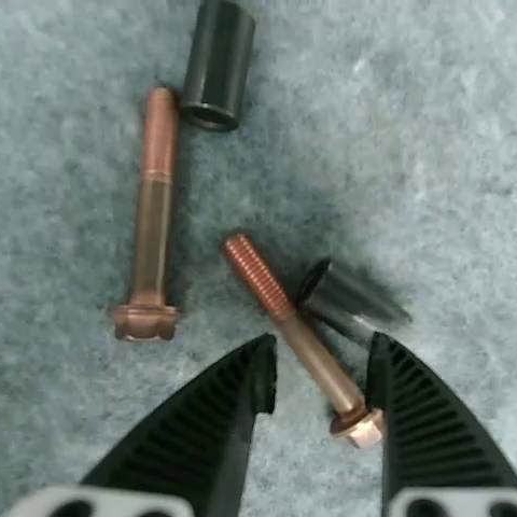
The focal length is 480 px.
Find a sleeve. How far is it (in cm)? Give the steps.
Location: (219, 66)
Edges: (188, 59), (246, 70)
Size in the image = √((246 − 188)² + (70 − 59)²) = 59 px
Real size ≈ 1.7 cm
Distance = focal length × real size / size in the image = 480 × 1.7 / 59 = 13.8 cm
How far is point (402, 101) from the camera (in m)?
0.168
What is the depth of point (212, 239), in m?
0.145
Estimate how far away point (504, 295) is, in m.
0.170
